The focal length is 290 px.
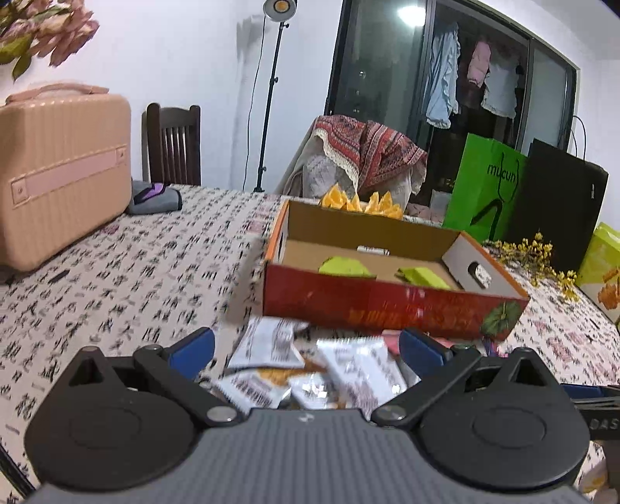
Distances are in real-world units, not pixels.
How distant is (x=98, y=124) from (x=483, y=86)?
323.2cm

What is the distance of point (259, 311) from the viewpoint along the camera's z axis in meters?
0.310

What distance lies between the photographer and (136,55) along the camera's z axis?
0.550m

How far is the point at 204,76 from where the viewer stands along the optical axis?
1.069 meters

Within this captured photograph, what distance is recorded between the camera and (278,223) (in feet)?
1.175

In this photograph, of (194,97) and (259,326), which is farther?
(194,97)

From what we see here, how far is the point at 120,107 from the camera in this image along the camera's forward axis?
37.3 cm

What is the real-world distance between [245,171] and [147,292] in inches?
63.82

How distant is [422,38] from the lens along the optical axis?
1544 mm

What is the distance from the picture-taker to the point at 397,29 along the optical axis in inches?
60.90

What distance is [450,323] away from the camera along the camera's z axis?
296 millimetres

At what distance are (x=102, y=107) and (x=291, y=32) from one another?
1624 millimetres

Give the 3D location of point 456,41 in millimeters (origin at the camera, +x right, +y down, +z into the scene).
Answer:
(1383, -2020, 1860)

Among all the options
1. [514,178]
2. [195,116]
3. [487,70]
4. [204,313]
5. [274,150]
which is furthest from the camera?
[487,70]

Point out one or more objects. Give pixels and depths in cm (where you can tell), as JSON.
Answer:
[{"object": "chair", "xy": [174, 143], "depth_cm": 91.3}, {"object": "black bag", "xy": [558, 201]}, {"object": "red cardboard box", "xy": [387, 306], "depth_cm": 28.4}, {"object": "green bag", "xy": [484, 186], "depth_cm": 57.2}, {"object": "grey pouch", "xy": [155, 197], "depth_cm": 54.5}, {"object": "pink case", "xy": [58, 174]}]

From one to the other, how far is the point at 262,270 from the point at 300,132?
1.603 meters

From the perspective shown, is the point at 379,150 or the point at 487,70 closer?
the point at 379,150

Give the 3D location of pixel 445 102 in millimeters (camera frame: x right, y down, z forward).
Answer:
(1246, -1417, 2140)
